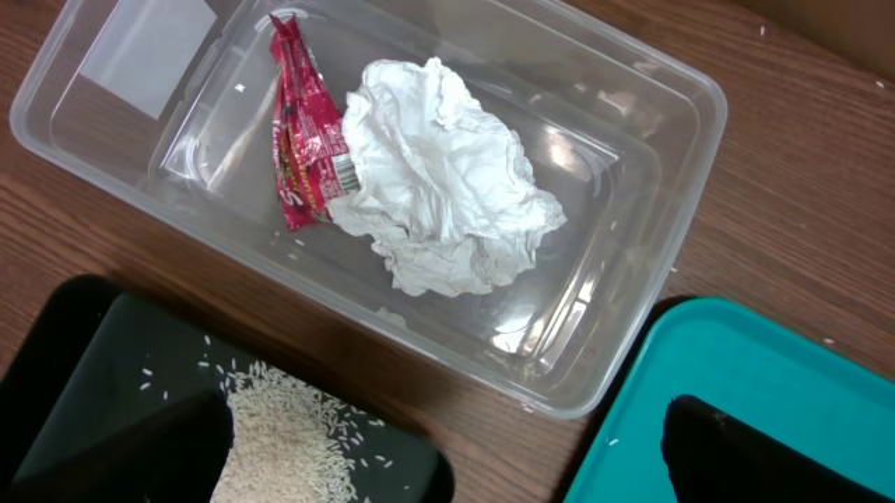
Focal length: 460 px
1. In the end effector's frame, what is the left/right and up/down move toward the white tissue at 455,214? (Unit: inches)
Right by 0.2 inches, down by 1.3 inches
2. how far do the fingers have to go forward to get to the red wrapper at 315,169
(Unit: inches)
8.6 inches
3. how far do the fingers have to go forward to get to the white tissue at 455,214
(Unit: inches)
7.8 inches
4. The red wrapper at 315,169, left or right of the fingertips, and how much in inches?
Left by 3.4 inches
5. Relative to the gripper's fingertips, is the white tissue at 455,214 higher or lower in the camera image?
Higher
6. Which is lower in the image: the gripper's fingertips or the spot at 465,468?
The spot at 465,468
